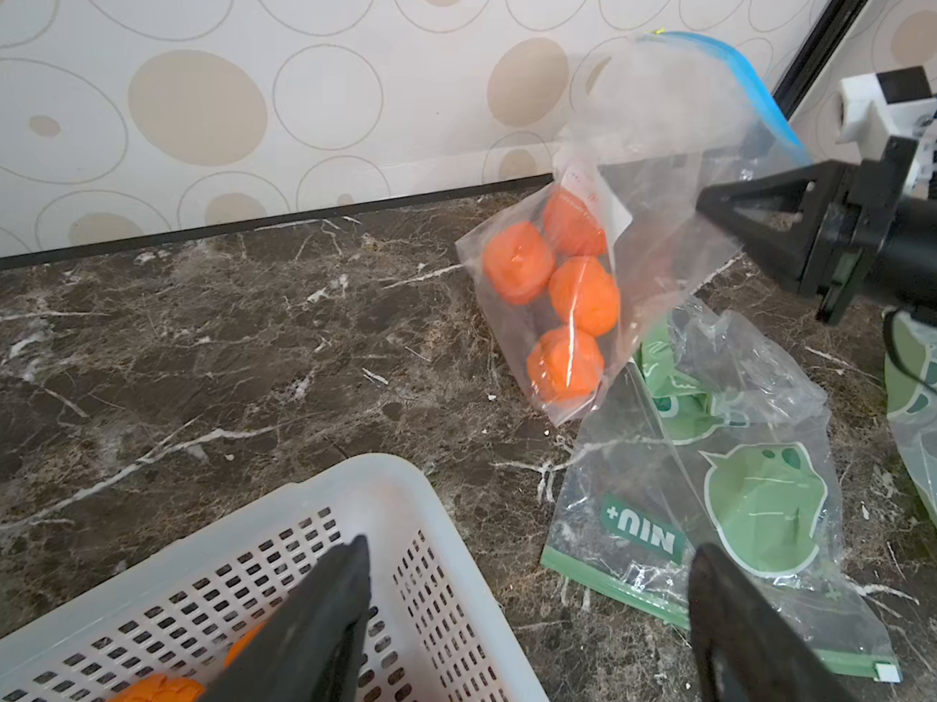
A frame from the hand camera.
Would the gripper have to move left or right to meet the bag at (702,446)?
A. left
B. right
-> B.
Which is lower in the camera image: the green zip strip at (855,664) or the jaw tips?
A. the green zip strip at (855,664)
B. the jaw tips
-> A.
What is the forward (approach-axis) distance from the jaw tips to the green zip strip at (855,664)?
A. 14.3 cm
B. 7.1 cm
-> A.
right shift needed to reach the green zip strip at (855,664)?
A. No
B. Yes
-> B.
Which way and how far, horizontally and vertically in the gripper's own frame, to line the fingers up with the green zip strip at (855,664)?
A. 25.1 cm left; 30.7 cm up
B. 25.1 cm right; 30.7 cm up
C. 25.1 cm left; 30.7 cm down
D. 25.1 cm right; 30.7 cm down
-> D.
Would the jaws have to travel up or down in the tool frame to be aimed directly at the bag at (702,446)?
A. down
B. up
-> A.
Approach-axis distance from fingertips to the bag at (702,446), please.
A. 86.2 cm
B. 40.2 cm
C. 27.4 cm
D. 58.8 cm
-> C.
